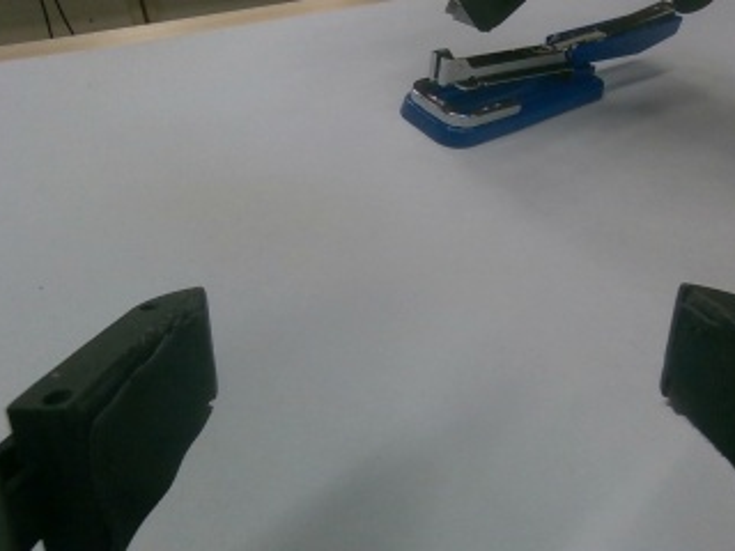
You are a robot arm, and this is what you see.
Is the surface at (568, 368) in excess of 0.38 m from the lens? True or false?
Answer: False
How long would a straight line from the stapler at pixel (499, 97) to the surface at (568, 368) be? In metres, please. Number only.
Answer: 0.171
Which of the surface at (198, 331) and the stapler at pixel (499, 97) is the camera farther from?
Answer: stapler at pixel (499, 97)
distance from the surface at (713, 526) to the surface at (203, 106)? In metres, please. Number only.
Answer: 0.304
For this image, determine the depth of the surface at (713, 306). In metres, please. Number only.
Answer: 0.079
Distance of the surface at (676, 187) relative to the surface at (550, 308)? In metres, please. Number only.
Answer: 0.124
